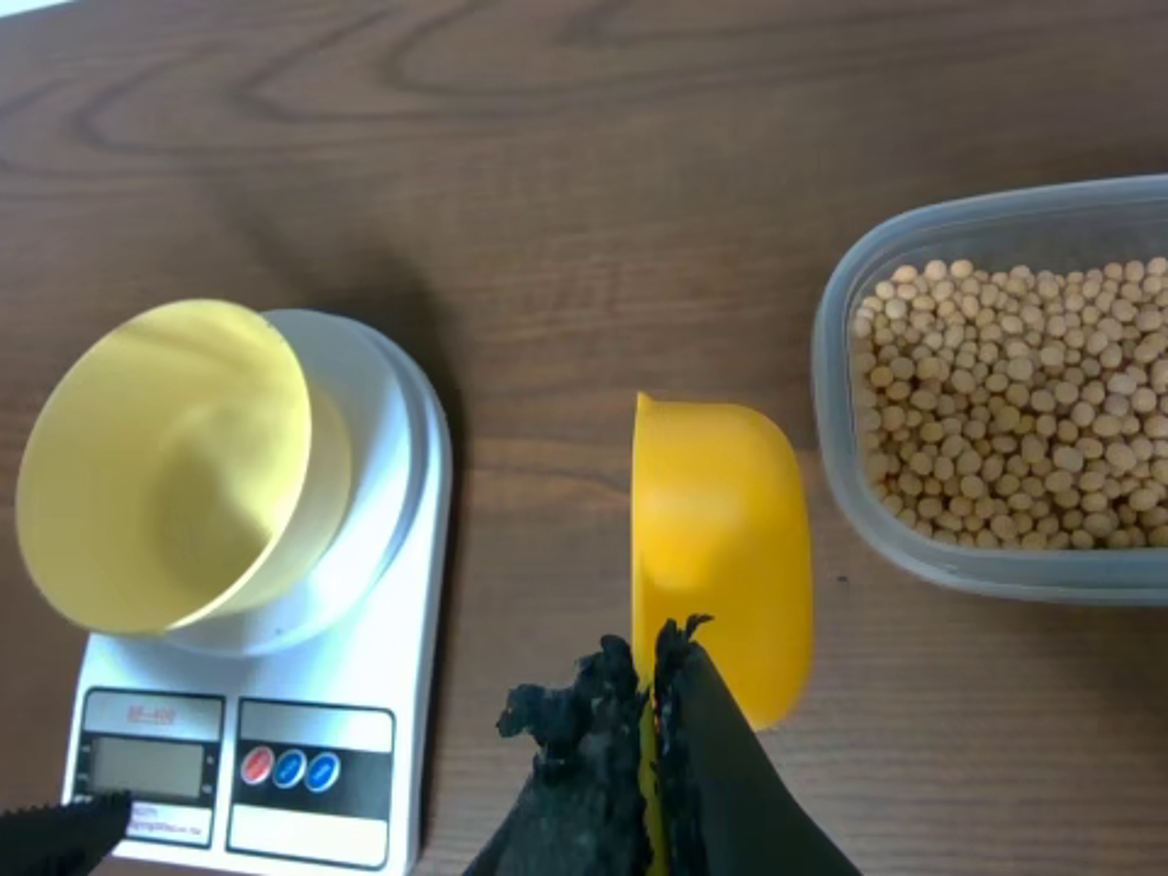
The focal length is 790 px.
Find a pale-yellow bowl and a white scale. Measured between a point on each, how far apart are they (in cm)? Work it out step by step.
Pale-yellow bowl: pixel (183, 470), depth ~ 31.8 cm
White scale: pixel (249, 719), depth ~ 30.0 cm
Difference across the image ~ 10.0 cm
Depth difference = 31.8 - 30.0 = 1.8 cm
Distance = sqrt(difference across the image**2 + depth difference**2) = sqrt(10.0**2 + 1.8**2) = 10.2 cm
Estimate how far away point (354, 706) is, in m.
0.291
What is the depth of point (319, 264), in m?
0.389
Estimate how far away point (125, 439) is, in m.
0.308
